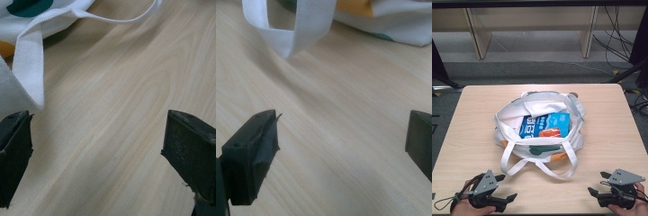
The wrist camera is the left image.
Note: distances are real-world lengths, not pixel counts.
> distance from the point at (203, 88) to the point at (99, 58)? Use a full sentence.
From the point at (203, 88) to the point at (99, 58) it is 10.6 cm.
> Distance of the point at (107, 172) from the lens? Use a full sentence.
The camera is separated from the point at (107, 172) by 13.9 cm.
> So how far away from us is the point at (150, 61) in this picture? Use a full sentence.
Seen from the camera, the point at (150, 61) lies at a depth of 21.3 cm.
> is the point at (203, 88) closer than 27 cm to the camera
Yes.
